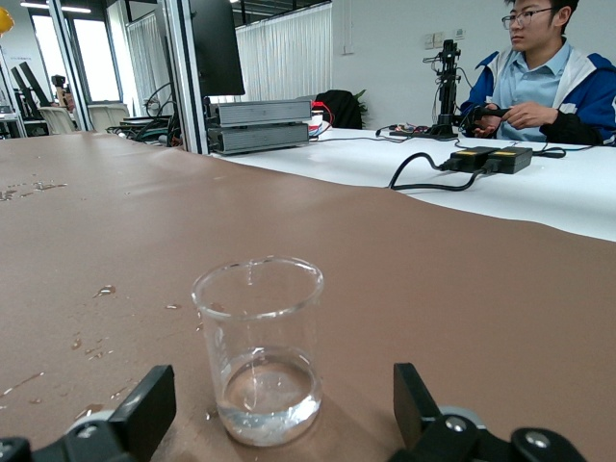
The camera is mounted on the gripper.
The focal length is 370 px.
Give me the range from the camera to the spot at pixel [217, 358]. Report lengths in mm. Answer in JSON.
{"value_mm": 151}

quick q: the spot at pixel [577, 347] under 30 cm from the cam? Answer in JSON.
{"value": true}

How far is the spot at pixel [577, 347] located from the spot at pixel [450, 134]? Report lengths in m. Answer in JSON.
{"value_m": 0.993}

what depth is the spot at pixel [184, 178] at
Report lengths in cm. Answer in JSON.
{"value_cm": 61.9}

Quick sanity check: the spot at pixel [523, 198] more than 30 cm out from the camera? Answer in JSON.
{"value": true}

